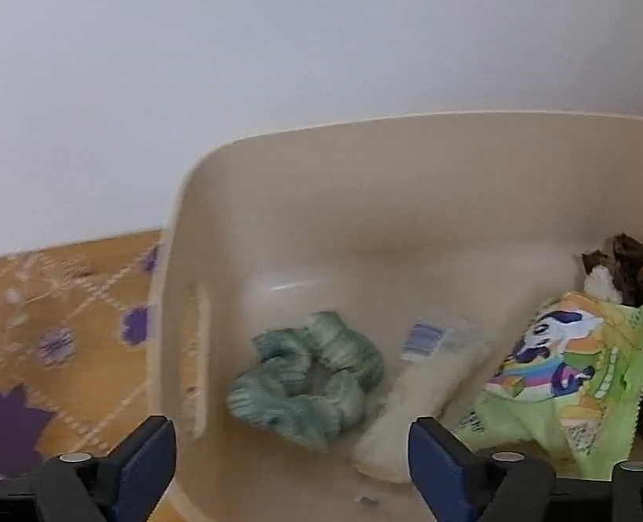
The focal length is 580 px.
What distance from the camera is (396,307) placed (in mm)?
396

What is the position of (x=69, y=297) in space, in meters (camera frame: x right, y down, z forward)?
(-0.207, 0.028, 0.446)

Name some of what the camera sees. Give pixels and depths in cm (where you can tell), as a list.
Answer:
- beige plastic bin (453, 153)
- green scrunchie (308, 380): 35.1 cm
- green cartoon snack bag (570, 380)
- white packet (425, 396): 34.4 cm

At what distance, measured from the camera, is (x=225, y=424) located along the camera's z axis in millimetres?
342

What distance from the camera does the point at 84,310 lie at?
438 mm

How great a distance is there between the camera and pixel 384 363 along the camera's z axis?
1.207 feet

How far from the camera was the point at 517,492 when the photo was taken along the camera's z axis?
0.085m

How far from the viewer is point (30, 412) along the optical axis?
37.6cm

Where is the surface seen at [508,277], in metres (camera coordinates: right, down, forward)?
(0.134, 0.011, 0.401)

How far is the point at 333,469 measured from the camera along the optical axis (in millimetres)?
339

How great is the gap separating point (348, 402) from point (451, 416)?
65mm

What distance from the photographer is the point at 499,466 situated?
9.5 cm
